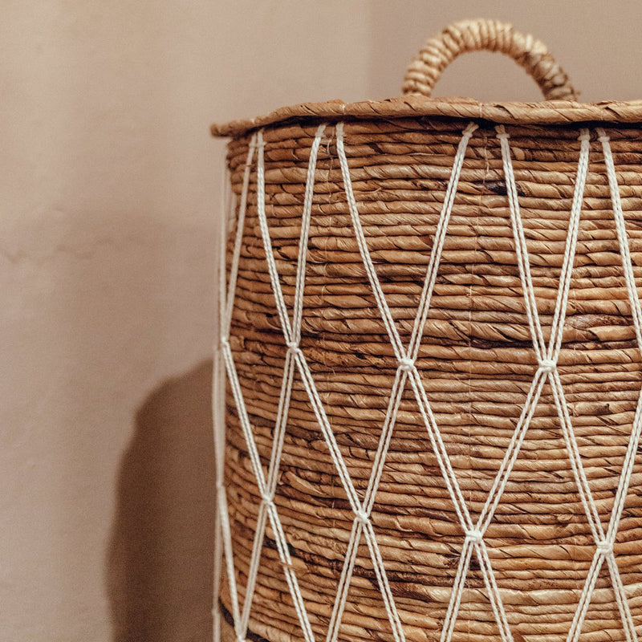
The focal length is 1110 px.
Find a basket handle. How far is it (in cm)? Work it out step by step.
Pixel: (489, 42)
Opposite edges: (419, 52), (560, 67)
Size in the image = sqrt((560 - 419)**2 + (67 - 52)**2) = 142 px
Actual size ~ 11.0 cm
Distance = focal length * actual size / size in the image = 1110 * 11.0 / 142 = 86.0 cm
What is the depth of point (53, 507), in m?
0.901
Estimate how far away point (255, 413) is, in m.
0.774
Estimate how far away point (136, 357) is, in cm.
96.7
